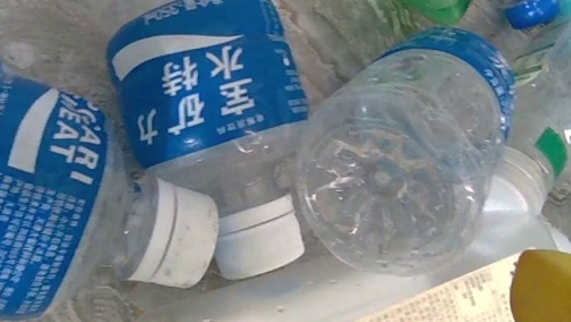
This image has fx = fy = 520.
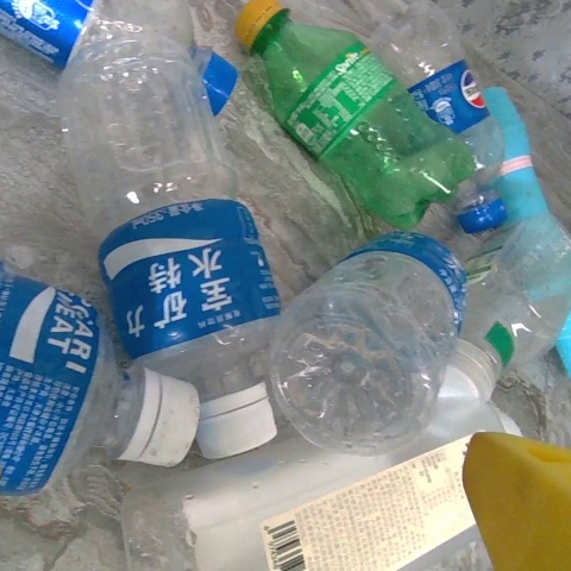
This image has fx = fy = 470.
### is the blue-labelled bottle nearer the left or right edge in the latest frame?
left

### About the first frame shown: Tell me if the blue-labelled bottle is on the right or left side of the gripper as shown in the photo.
left

